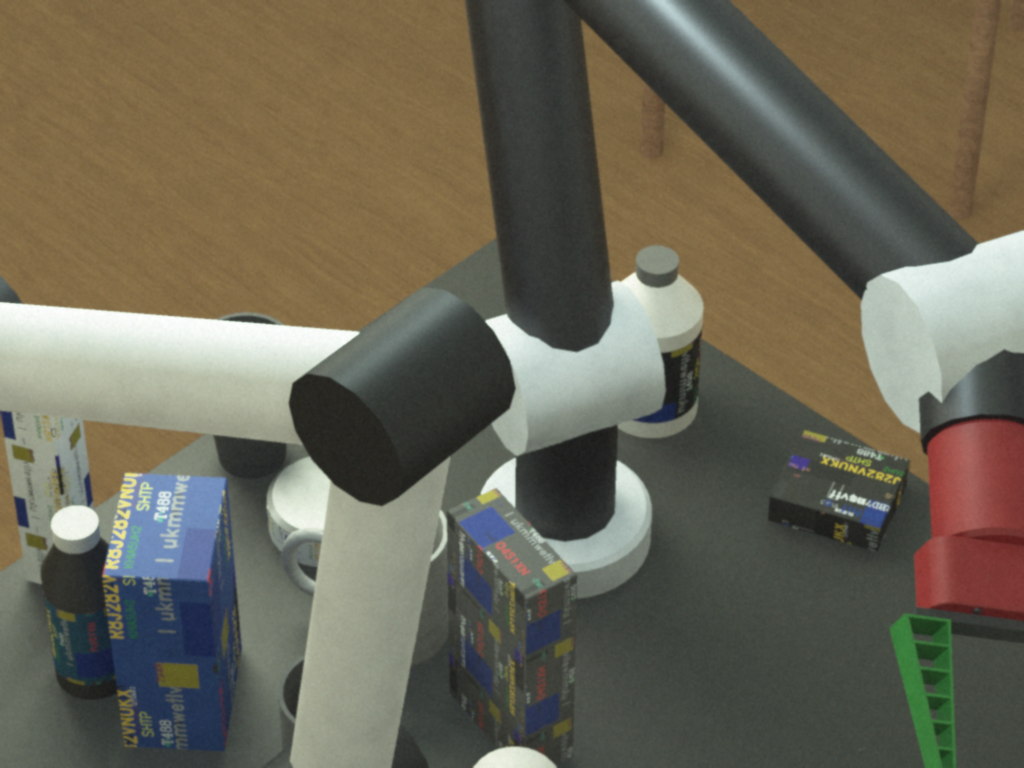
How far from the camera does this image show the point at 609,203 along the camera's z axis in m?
3.705

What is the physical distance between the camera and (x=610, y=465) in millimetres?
2099

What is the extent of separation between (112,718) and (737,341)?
1587 millimetres

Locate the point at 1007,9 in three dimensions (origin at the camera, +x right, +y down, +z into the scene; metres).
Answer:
(0.634, -0.479, 3.981)

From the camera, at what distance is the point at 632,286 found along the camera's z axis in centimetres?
218.5

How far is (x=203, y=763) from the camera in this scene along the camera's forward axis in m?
2.031

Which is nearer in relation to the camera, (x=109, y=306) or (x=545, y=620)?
(x=545, y=620)

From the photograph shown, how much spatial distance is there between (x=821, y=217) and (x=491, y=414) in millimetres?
332

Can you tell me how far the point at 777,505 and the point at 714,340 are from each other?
136.6 centimetres

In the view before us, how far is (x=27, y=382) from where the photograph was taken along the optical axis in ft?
5.331

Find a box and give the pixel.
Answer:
(173, 611)

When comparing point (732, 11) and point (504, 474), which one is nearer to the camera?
point (732, 11)

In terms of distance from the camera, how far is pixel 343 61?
390.1cm

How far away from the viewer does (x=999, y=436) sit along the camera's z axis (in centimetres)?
168.2

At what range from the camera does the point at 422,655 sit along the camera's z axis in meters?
2.089

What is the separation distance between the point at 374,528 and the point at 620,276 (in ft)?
6.862

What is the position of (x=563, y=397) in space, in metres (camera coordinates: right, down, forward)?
(0.033, 0.009, 2.014)

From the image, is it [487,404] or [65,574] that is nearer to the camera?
[487,404]
